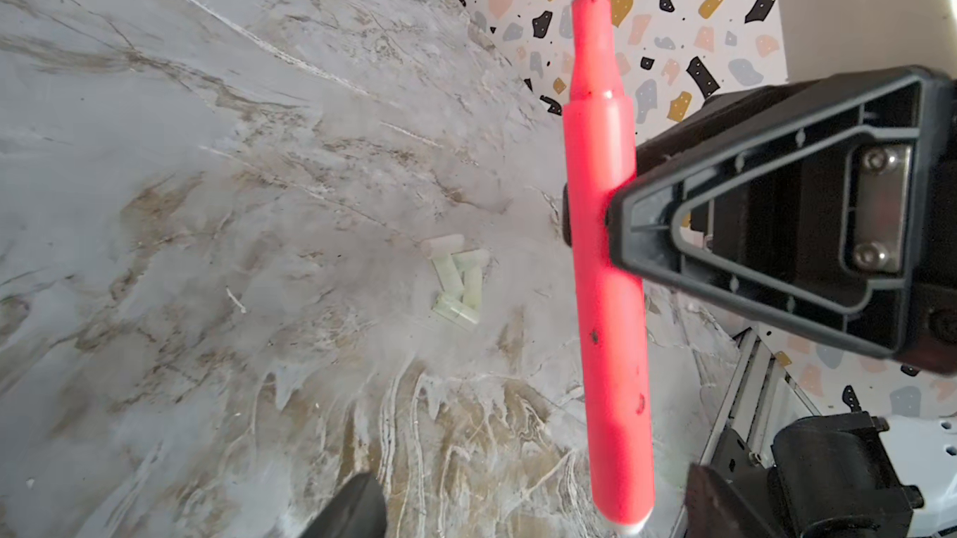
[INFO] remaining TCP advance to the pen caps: 26.5 centimetres
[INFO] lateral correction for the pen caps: left
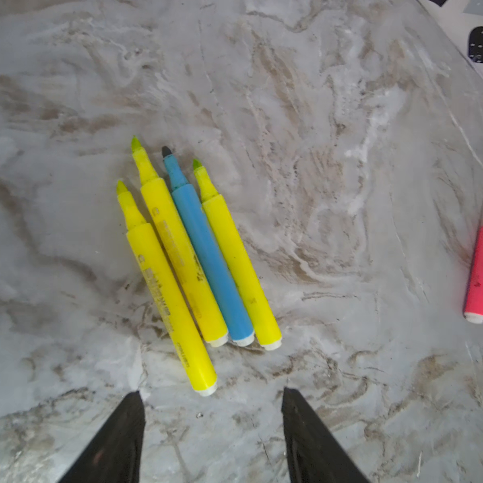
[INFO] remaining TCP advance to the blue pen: 8.3 centimetres
